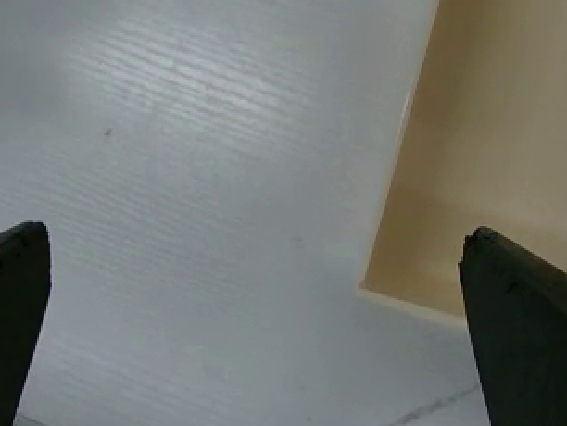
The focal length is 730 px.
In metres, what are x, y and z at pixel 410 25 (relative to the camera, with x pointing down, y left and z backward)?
(-0.080, -0.054, -0.302)

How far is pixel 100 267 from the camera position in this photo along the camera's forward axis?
0.330 m

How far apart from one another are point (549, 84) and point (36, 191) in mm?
230

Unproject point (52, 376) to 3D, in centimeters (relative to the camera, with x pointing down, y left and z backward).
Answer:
(7.4, 10.5, -33.7)

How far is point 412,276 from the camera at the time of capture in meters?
0.299

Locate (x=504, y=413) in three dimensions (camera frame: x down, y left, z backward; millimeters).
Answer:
(33, -37, -123)

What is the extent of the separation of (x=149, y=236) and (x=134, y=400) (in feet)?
0.242

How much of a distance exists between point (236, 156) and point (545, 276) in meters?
0.216

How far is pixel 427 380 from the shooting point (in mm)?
309

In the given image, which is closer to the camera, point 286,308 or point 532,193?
point 532,193

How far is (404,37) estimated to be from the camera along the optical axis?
0.993ft

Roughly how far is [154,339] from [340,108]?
0.131 metres

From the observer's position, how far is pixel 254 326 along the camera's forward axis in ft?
1.050

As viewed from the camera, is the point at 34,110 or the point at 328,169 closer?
the point at 328,169

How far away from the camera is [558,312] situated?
9.9 centimetres

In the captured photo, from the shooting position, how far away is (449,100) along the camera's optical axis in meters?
0.299

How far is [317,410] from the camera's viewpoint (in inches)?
12.50

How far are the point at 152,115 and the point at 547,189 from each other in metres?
0.171

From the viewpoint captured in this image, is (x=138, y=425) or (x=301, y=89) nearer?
(x=301, y=89)

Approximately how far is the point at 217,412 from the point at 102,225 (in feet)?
0.318

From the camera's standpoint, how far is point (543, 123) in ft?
0.963
